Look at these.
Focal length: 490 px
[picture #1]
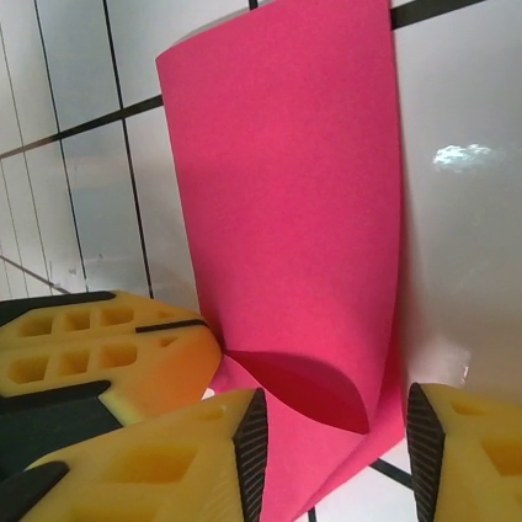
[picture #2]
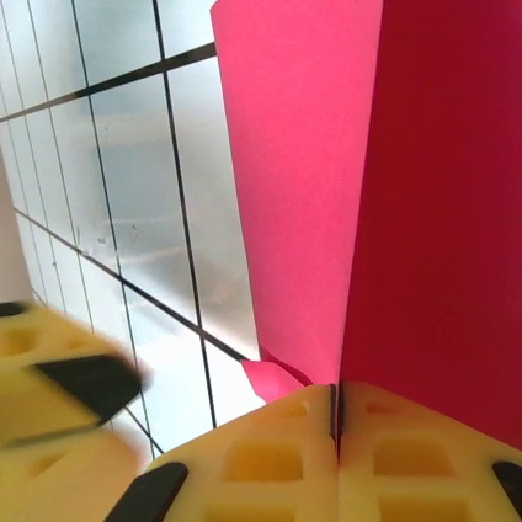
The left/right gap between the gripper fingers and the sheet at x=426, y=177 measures 1.5 centimeters to the right.
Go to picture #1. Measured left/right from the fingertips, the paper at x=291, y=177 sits 1.1 centimeters to the left.
